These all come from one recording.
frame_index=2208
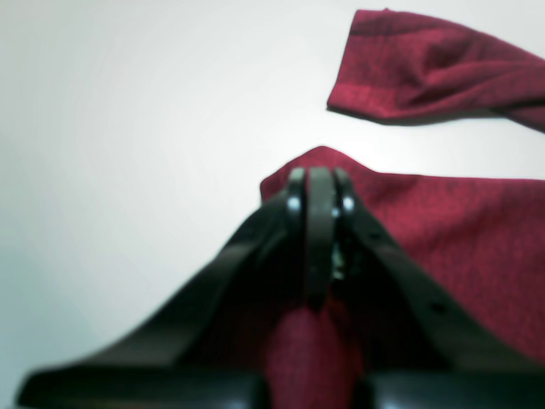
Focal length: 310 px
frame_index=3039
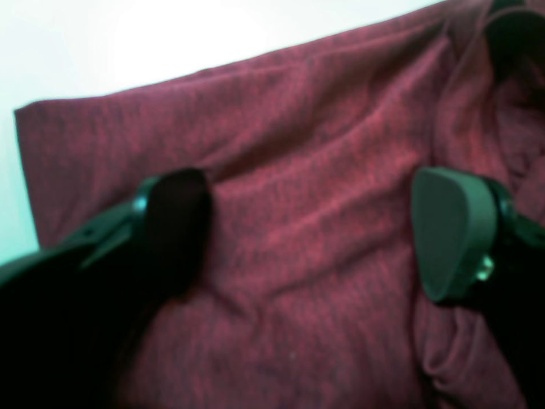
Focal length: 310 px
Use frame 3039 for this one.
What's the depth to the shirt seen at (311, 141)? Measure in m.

0.106 metres

